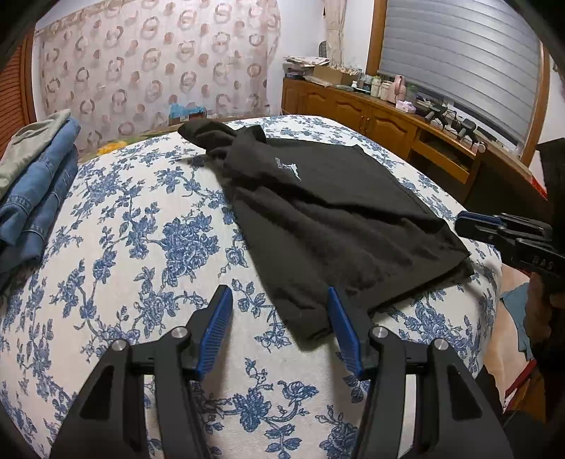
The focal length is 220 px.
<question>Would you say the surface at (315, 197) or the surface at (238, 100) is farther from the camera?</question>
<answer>The surface at (238, 100)</answer>
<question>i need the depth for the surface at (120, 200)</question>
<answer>18.7 centimetres</answer>
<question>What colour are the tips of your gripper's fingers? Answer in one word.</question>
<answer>Blue</answer>
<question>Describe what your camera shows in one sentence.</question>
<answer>A dark garment lies partly folded on a white surface with a blue floral pattern, with blue-tipped grippers near it, folded denim at the left and a wooden cabinet covered in small items behind.</answer>
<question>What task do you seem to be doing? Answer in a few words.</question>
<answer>Folding a dark garment</answer>
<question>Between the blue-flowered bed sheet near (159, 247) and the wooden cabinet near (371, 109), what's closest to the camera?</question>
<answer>The blue-flowered bed sheet</answer>
